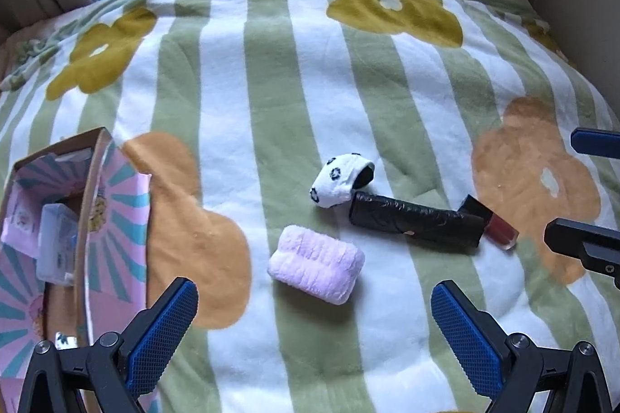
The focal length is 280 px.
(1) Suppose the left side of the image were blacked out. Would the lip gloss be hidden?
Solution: No.
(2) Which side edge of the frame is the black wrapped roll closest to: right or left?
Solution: Right.
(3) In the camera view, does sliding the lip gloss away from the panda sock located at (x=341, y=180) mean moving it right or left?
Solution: Right.
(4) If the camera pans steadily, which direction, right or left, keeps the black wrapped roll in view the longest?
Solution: Right.
